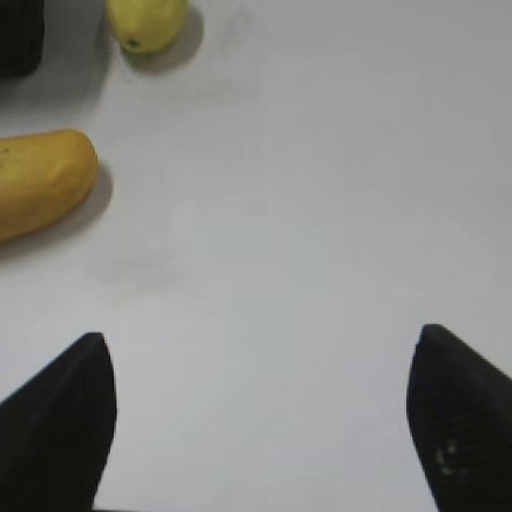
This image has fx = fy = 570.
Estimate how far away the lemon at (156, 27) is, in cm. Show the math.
Real size ≈ 5.1 cm
Edge pixels: (112, 27), (182, 27)
Size in pixels = 182 − 112 = 70 px
Distance from the camera = focal length × real size / size in pixels = 570 × 5.1 / 70 = 41.5 cm
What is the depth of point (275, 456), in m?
0.320
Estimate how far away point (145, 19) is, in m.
0.405
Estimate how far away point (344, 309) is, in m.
0.360
